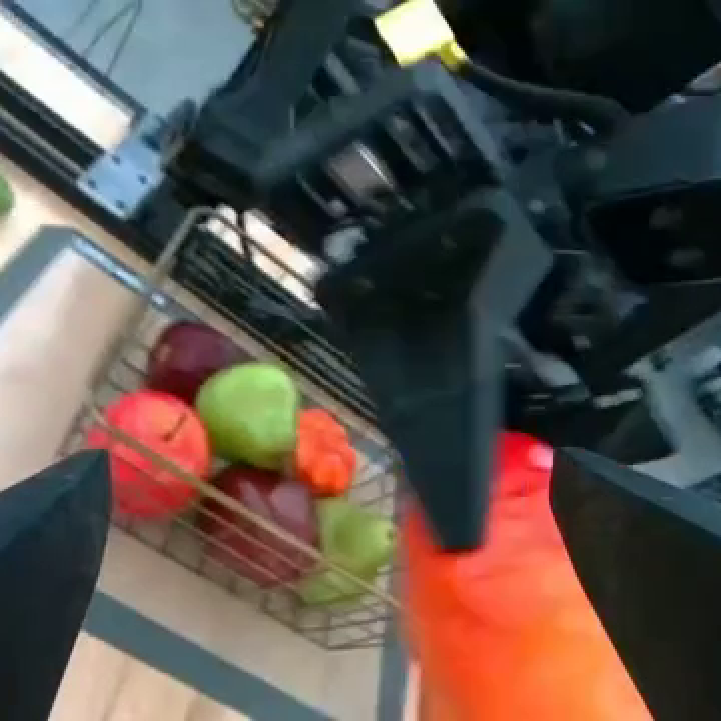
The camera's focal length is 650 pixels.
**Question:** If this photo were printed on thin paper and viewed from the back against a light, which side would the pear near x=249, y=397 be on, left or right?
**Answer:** Right.

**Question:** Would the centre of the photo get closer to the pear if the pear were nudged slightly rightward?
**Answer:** Yes.

